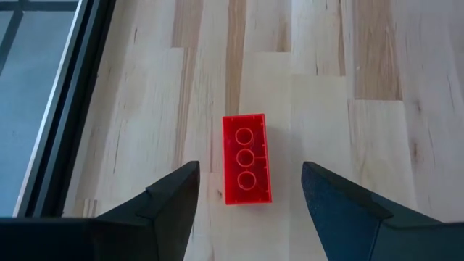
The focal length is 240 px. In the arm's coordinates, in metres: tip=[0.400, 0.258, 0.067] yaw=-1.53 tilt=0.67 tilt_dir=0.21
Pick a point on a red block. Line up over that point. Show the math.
Red block: at (246, 159)
Where the gripper would land: (259, 184)
Gap right in the picture ≈ -0.008 m
Gap up in the picture ≈ 0.018 m
Picture right, in the arm's axes = (cos(yaw), sin(yaw)) = (cos(-1.53), sin(-1.53)) = (0.041, -0.999)
Picture up, in the arm's axes = (-sin(yaw), cos(yaw)) = (0.999, 0.041)
Move = gap right * picture right + gap up * picture up = -0.008 * (0.041, -0.999) + 0.018 * (0.999, 0.041) = (0.018, 0.009) m
New position = tip + move = (0.400, 0.258) + (0.018, 0.009) = (0.418, 0.267) m
Distance to move = sqrt(0.018^2 + 0.009^2) = 0.02012 m
Lined up to begin with (within 0.02 m)? 0.02012 >= 0.02, so no
